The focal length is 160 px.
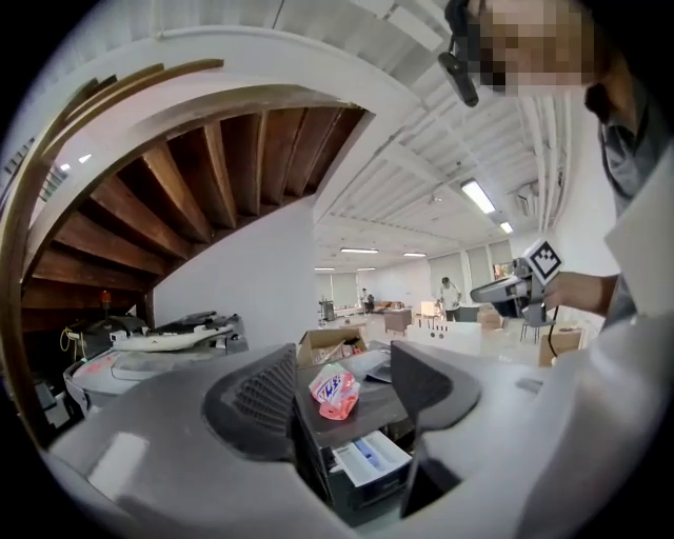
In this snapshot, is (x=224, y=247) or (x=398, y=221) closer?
(x=224, y=247)

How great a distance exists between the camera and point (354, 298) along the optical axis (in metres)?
6.067

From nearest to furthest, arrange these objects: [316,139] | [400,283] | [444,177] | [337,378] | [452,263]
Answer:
[337,378], [316,139], [444,177], [452,263], [400,283]

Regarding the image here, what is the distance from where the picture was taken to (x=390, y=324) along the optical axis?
4439mm

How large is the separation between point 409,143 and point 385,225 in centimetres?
211.2

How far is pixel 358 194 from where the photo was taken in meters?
2.153

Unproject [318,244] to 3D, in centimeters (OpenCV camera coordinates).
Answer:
(-56.7, -64.0, 434.3)

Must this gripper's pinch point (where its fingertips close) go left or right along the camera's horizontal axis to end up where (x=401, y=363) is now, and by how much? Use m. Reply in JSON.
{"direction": "right", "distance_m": 0.033}

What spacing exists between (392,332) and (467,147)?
4.544 metres

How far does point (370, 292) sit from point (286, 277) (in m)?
4.862

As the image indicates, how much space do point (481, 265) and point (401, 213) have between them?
400.0cm

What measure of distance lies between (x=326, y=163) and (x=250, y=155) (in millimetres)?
896

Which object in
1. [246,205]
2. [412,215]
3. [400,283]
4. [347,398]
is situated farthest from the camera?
[400,283]

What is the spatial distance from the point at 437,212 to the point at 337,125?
252.6cm

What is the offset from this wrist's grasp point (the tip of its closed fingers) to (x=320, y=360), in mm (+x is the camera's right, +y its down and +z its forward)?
(-147, 652, 989)

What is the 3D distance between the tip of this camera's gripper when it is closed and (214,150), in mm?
991

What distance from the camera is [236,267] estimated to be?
1408 millimetres

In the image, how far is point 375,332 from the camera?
467.8 centimetres

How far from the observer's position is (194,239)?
3.724ft

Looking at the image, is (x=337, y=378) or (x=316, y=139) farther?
(x=316, y=139)

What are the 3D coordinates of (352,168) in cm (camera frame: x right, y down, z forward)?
(12.4, -92.8, 134.4)

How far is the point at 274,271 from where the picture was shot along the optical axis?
5.239 feet

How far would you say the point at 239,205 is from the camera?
1282 mm

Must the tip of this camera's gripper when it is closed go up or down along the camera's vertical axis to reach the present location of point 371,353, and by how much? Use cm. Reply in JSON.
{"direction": "down", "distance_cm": 49.4}

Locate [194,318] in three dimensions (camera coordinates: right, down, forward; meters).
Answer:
(-0.953, 0.335, 0.806)

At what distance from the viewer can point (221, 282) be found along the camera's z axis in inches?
52.04

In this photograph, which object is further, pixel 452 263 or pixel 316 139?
pixel 452 263
